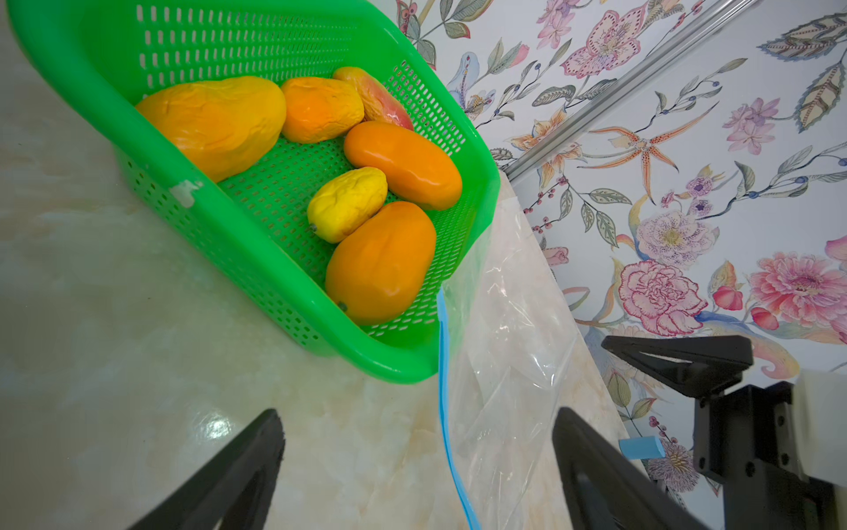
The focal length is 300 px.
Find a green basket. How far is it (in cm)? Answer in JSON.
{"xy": [110, 50], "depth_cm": 14.7}
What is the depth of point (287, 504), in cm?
17.4
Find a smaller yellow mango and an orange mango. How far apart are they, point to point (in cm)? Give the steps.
Smaller yellow mango: at (345, 203), depth ~ 23.8 cm
Orange mango: at (377, 267), depth ~ 20.9 cm
Difference in the image plane ~ 5.6 cm
Depth difference = 23.8 - 20.9 = 2.9 cm
Total distance = sqrt(difference in the image plane**2 + depth difference**2) = sqrt(5.6**2 + 2.9**2) = 6.3 cm
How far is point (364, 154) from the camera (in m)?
0.314
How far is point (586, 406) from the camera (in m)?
0.508
